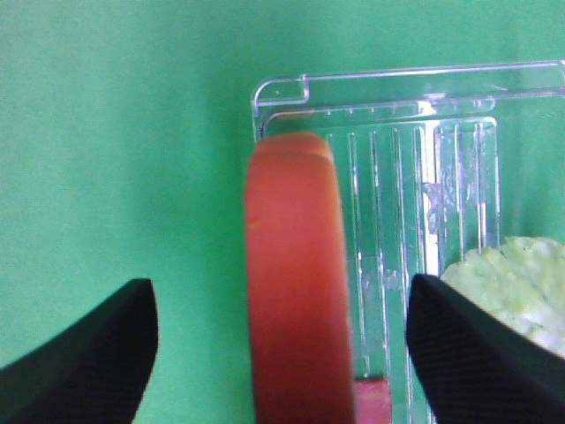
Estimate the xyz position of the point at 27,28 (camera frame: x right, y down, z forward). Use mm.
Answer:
(-110, -71, 191)

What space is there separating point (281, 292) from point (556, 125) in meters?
0.21

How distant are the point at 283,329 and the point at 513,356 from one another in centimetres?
4.2

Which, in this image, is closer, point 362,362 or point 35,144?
point 35,144

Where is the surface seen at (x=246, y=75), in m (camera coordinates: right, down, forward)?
(-0.016, -0.055, 0.205)

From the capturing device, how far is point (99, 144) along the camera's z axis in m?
0.20

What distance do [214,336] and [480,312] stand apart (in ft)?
0.48

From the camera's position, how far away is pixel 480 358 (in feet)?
0.27

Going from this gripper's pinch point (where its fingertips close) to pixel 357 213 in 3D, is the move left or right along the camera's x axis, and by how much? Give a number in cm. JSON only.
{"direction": "right", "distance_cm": 3.9}

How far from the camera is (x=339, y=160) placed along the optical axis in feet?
0.71

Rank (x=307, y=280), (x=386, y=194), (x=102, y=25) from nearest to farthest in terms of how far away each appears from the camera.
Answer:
(x=307, y=280) → (x=102, y=25) → (x=386, y=194)

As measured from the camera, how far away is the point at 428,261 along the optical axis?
0.23 meters

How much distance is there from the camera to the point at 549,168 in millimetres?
230

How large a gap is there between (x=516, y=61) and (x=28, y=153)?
23.8cm

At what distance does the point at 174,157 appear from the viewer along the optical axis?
20.3 cm

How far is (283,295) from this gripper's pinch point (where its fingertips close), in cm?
3.6

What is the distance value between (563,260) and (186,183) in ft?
0.55

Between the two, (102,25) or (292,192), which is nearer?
(292,192)

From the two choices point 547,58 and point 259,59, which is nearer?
point 259,59

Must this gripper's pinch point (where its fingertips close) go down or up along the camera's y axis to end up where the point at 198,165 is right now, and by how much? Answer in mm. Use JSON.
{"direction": "up", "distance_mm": 44}

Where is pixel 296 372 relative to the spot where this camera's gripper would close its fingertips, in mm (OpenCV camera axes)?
(3, 4, -34)

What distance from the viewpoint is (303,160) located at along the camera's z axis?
0.09 meters

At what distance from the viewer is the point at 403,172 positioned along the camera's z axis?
22.0 centimetres

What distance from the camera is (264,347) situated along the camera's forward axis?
86 mm

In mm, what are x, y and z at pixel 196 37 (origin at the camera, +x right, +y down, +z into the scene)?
(-39, -71, 201)

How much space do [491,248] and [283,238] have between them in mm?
167

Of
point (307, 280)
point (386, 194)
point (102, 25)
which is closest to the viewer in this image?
point (307, 280)
